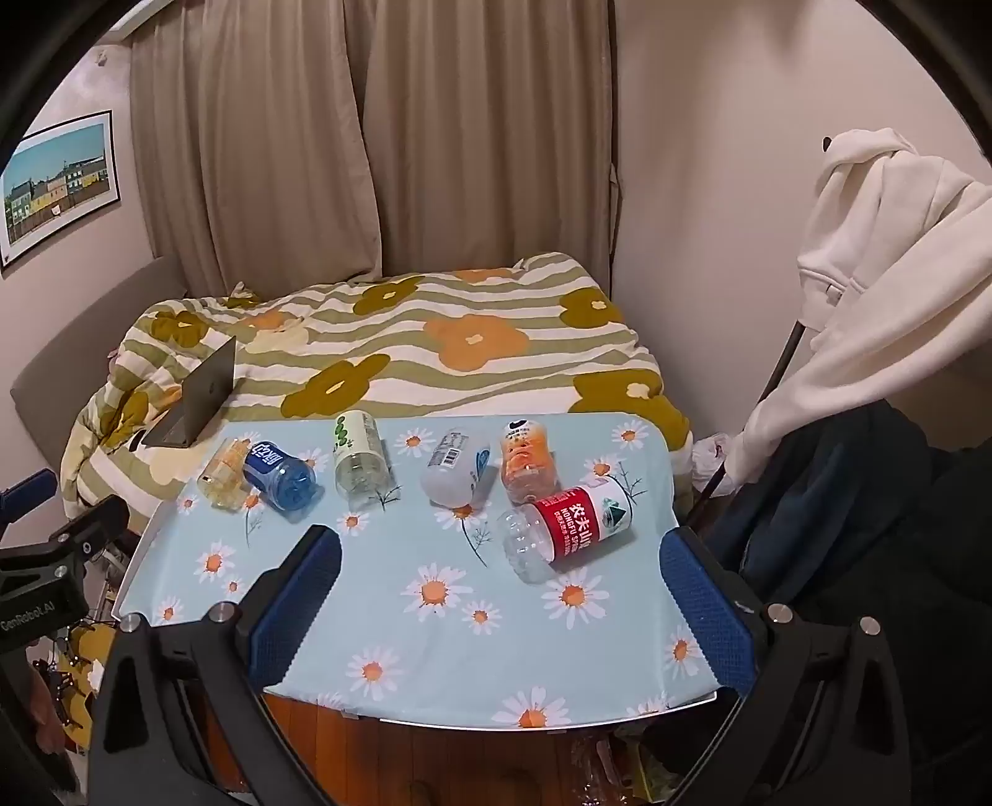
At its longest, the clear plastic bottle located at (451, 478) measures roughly 86 mm.
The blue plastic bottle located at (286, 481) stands 63 mm high.
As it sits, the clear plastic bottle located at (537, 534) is 61 mm tall.
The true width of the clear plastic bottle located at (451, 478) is 58 mm.
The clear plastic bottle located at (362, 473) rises 63 mm from the table.
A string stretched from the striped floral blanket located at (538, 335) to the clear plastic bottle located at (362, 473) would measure 759 mm.
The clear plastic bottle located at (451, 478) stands 60 mm high.
